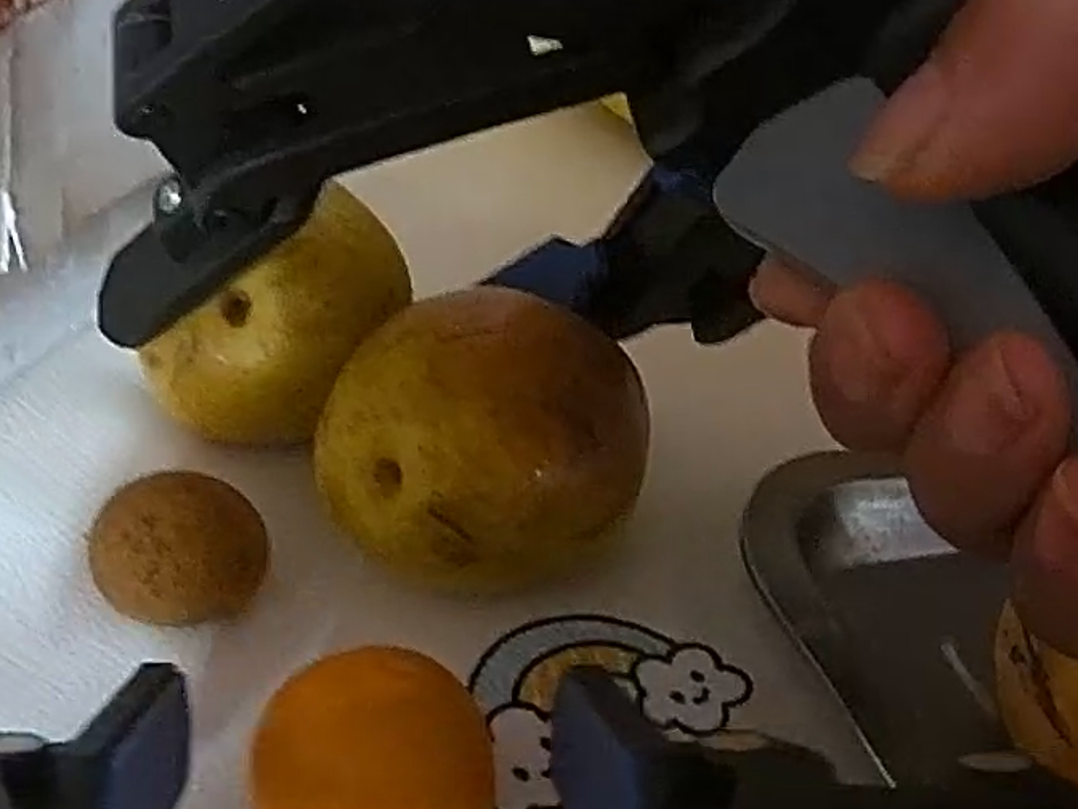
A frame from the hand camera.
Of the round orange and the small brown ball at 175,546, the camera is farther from the small brown ball.
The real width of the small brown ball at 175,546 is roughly 29 millimetres.
